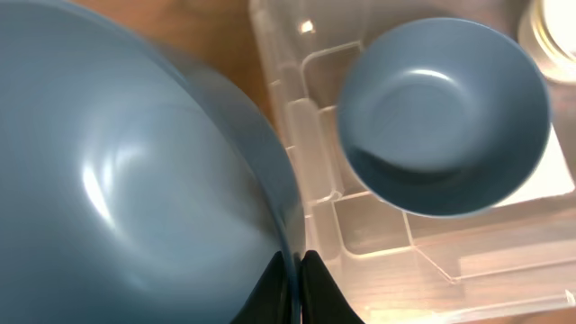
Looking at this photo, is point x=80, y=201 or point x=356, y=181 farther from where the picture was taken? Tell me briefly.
Point x=356, y=181 is the farther one.

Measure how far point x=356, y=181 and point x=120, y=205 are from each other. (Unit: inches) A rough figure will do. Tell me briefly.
Close to 10 inches.

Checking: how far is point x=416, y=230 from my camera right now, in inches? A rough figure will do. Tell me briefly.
The depth is 13 inches.

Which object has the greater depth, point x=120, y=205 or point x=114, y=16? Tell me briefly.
My answer is point x=114, y=16.

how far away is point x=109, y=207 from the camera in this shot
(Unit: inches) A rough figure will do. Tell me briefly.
Depth: 6 inches.

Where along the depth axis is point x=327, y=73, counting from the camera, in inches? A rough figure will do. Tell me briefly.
That's 14 inches.

